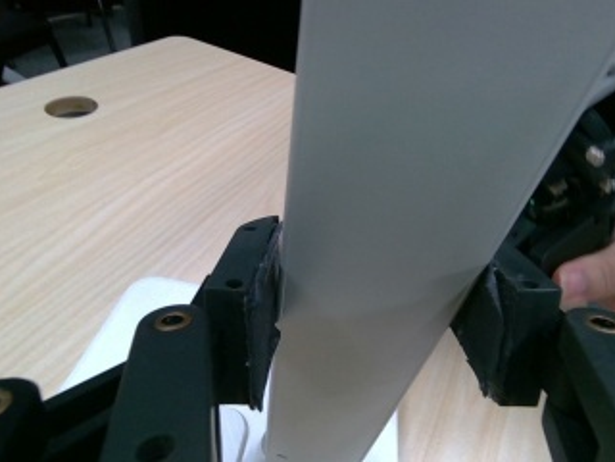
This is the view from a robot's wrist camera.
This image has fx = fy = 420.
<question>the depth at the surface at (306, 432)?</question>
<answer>15.3 cm.</answer>
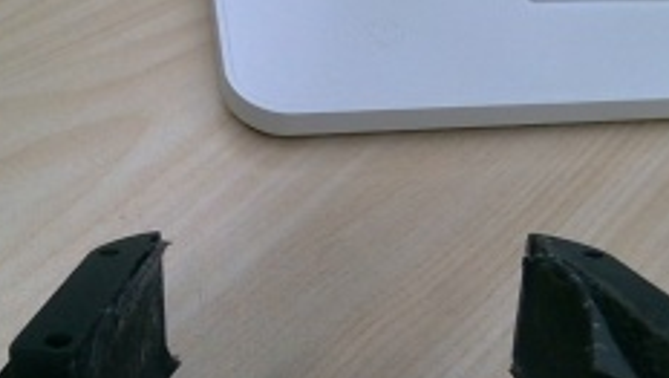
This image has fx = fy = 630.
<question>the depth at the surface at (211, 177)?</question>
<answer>15.2 cm.</answer>
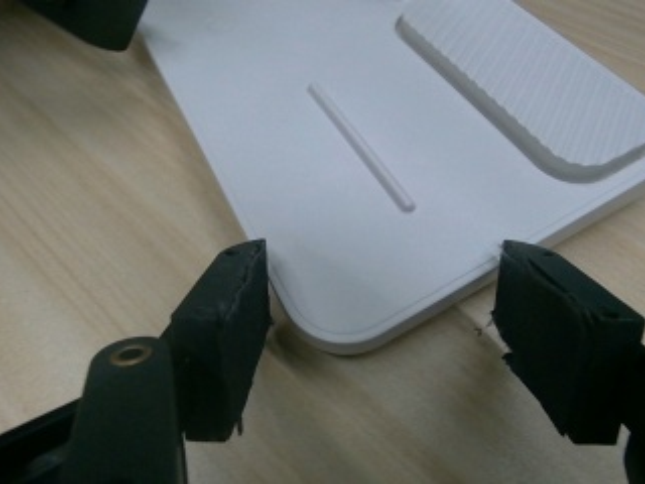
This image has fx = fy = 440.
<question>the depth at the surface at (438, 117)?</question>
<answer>11.9 cm.</answer>
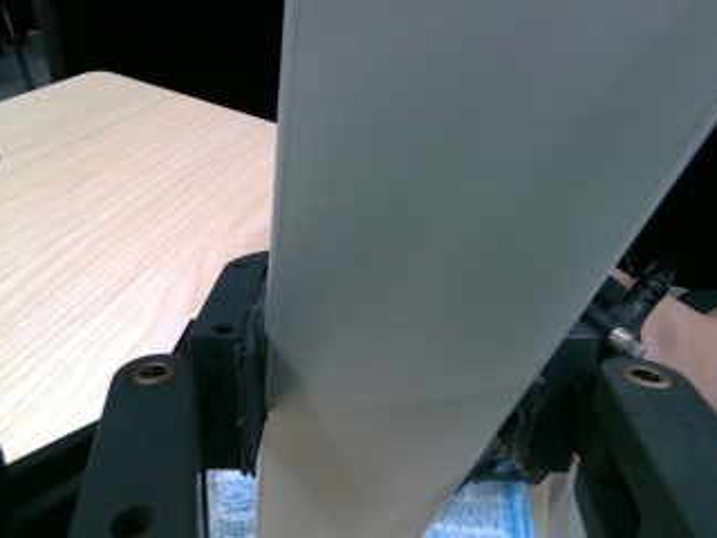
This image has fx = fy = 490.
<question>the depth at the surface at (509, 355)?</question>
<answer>7.3 cm.</answer>
